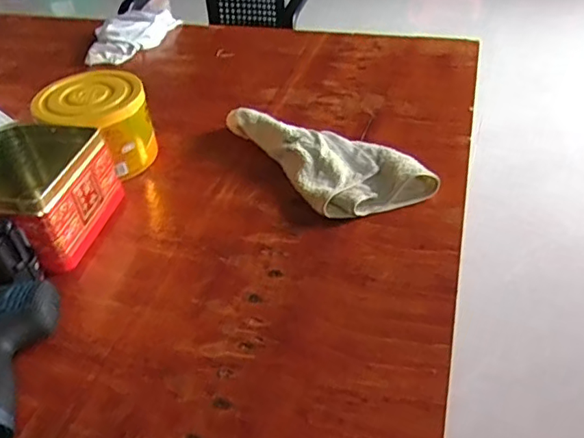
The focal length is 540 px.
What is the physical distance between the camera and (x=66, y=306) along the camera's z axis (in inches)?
21.42

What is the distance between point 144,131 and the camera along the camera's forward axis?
71.7cm

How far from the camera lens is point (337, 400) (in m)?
0.45

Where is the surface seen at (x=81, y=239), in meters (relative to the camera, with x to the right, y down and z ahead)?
(-0.233, 0.023, 0.595)

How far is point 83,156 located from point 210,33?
1.908 feet

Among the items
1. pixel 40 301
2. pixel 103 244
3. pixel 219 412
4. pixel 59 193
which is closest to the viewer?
pixel 219 412

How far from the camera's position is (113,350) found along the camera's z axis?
0.50 m

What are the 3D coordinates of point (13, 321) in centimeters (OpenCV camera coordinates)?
(-24.5, 9.1, 47.2)

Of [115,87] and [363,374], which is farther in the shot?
[115,87]

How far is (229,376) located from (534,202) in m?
1.21

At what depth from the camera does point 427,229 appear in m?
0.59

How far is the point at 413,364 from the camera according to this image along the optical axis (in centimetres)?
46.9

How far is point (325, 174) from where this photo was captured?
0.66m

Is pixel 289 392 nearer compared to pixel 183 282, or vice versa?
pixel 289 392

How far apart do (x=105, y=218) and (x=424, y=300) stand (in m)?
0.37

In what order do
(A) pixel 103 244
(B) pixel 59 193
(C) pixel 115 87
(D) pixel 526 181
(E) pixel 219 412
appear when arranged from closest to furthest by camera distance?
(E) pixel 219 412
(B) pixel 59 193
(A) pixel 103 244
(C) pixel 115 87
(D) pixel 526 181

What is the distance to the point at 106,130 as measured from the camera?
2.143 feet

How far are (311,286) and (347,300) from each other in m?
0.04

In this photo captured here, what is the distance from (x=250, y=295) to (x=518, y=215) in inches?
41.94

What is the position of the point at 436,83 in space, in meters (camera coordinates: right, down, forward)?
(0.223, -0.210, 0.840)

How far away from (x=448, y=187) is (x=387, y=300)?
17.4 cm

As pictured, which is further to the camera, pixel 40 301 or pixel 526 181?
pixel 526 181

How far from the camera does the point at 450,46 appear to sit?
922mm
